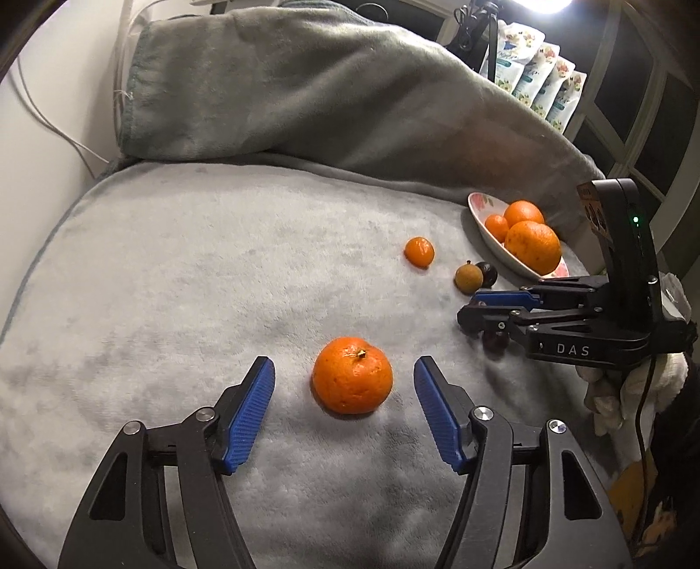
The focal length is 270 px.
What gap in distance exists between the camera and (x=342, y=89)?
0.736ft

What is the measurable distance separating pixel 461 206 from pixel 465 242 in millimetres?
90

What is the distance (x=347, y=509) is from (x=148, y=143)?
370 mm

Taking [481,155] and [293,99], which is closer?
[293,99]

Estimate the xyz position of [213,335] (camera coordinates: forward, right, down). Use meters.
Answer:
(0.141, -0.076, 0.026)

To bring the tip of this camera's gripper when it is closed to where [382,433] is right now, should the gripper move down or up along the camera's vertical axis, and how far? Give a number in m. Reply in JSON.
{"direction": "down", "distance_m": 0.040}

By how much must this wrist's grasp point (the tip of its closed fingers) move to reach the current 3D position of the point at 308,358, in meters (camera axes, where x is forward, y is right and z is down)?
(0.018, -0.020, 0.004)

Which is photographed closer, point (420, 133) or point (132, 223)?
point (132, 223)

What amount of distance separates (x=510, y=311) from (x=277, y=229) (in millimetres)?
189

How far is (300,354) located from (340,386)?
42 mm

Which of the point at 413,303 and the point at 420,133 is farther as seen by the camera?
the point at 420,133

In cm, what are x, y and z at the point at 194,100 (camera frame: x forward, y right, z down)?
(20.8, -16.8, -21.2)

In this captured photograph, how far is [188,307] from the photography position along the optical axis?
0.483 feet

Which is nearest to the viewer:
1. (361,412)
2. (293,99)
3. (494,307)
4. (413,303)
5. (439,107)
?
(361,412)

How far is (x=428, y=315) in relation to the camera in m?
0.196

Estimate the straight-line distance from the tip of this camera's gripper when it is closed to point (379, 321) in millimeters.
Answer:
56

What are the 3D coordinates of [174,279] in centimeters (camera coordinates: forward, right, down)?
(15.7, -11.6, -0.8)

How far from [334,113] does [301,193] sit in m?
0.102

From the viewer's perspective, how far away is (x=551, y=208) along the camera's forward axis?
375mm

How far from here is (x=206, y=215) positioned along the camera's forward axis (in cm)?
20.5

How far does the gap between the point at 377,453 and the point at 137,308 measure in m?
0.166

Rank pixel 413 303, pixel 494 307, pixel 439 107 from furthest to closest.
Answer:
pixel 439 107
pixel 413 303
pixel 494 307

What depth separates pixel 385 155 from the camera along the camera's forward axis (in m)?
0.303

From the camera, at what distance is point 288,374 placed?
138 mm

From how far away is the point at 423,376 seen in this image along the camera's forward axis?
0.338ft

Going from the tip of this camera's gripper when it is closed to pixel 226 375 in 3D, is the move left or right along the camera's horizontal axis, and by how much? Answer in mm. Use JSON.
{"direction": "left", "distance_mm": 62}

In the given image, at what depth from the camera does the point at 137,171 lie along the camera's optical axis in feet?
0.717
